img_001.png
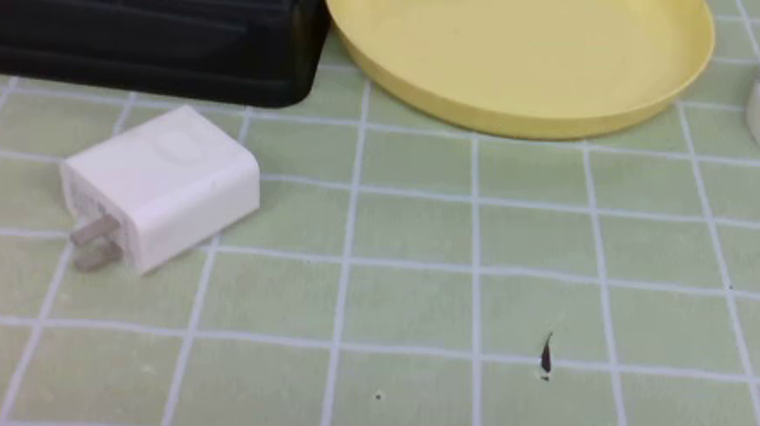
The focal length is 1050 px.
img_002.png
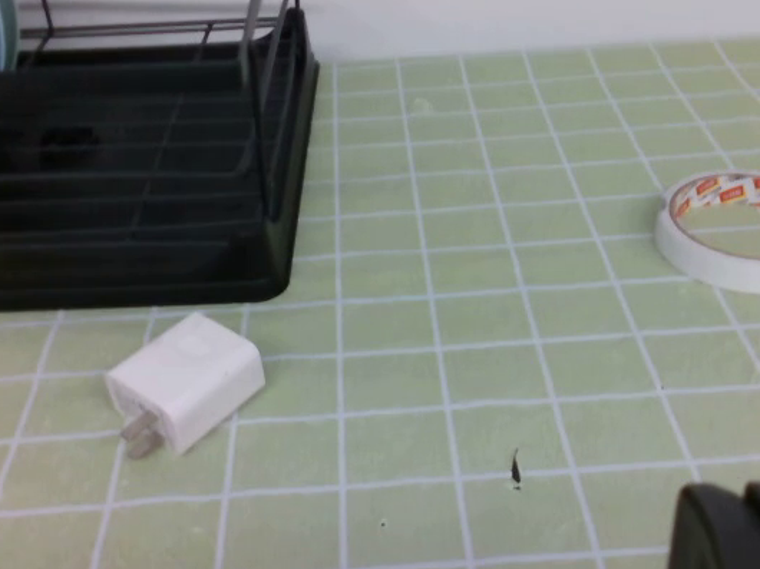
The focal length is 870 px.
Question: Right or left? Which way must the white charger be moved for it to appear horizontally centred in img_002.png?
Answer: Right

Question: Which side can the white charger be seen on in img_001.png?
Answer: Left

